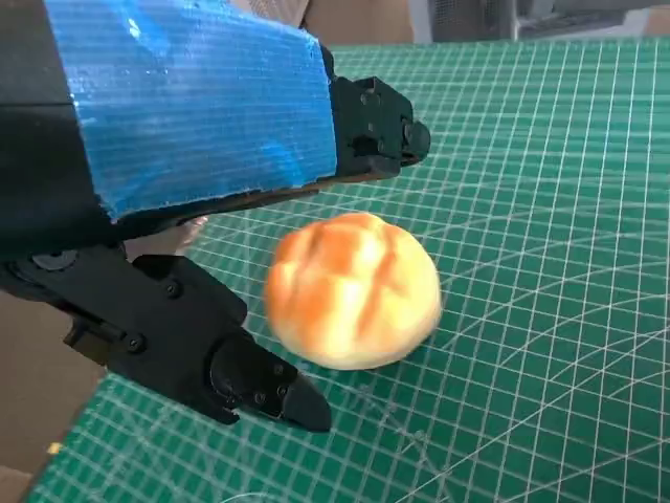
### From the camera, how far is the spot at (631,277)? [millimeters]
around 177mm

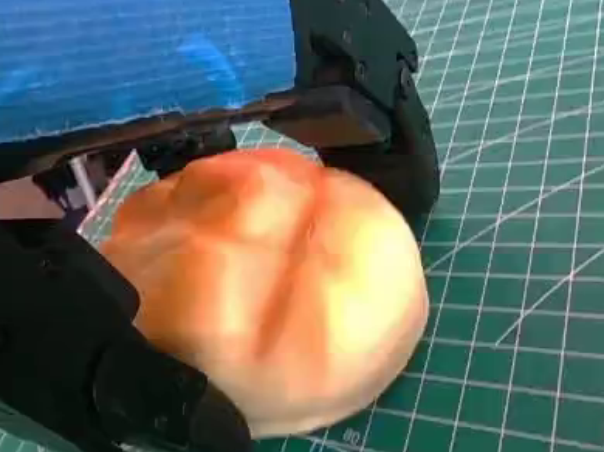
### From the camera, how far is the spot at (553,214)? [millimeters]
around 156mm

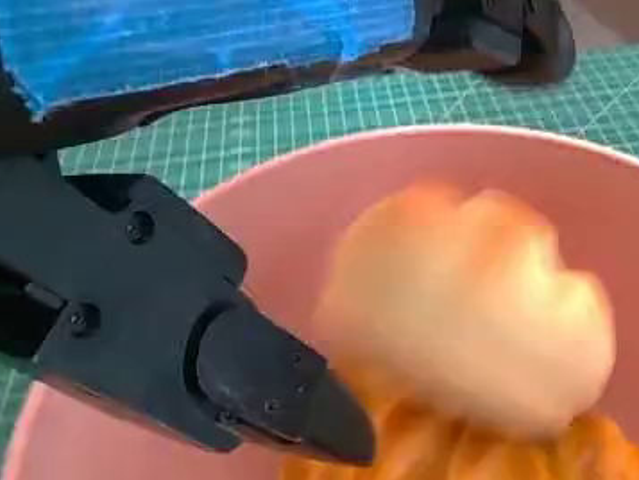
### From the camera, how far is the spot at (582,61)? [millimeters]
around 417mm

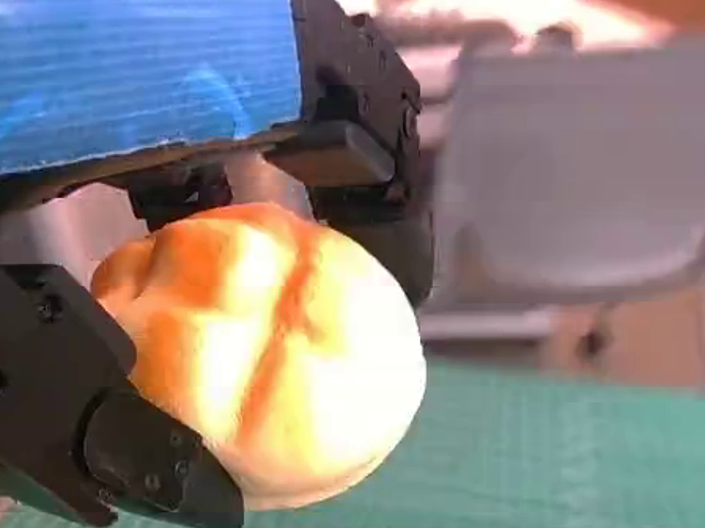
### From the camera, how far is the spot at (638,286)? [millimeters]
around 908mm

